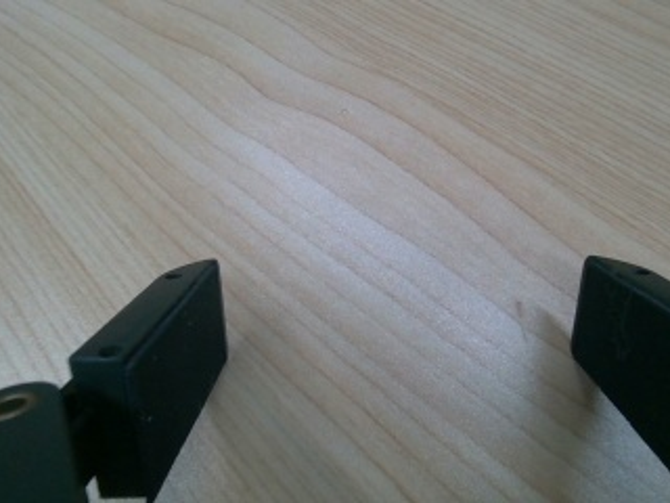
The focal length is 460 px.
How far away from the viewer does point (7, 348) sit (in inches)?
4.18

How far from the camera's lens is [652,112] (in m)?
0.133

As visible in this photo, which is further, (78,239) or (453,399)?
(78,239)

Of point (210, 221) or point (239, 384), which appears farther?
point (210, 221)

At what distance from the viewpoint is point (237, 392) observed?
0.099m

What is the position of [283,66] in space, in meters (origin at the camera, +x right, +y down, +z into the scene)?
(-0.017, -0.060, 0.149)

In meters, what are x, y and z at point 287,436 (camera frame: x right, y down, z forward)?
(-0.010, 0.038, 0.095)

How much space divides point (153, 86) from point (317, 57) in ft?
0.173

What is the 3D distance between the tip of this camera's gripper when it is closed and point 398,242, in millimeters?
10

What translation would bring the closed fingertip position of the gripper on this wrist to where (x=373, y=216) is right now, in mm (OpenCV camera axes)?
(-5, -16, 8)

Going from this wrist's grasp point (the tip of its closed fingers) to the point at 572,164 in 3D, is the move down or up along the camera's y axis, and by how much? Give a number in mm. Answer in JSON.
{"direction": "up", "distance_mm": 31}

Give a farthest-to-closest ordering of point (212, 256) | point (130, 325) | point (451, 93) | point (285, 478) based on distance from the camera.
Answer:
point (451, 93), point (212, 256), point (285, 478), point (130, 325)

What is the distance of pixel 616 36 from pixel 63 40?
0.621 ft

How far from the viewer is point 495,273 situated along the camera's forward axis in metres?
0.110

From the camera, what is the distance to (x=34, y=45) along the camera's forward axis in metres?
0.158

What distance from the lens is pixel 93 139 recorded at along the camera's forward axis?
0.136 m

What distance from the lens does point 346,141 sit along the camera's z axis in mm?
132

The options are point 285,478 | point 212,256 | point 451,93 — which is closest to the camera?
point 285,478

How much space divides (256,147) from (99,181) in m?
0.044

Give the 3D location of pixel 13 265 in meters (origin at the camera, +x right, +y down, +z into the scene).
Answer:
(-0.080, 0.003, 0.117)

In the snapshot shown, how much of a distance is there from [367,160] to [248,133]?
0.037m

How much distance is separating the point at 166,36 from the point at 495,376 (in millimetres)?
150

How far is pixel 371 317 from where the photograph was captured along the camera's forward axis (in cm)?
10.6

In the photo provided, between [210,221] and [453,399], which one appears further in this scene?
[210,221]

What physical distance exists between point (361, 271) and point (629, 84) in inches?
4.27

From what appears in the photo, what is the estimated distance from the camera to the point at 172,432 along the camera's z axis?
70 millimetres

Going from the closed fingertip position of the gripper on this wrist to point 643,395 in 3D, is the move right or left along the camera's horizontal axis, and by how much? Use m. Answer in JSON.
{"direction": "right", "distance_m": 0.033}
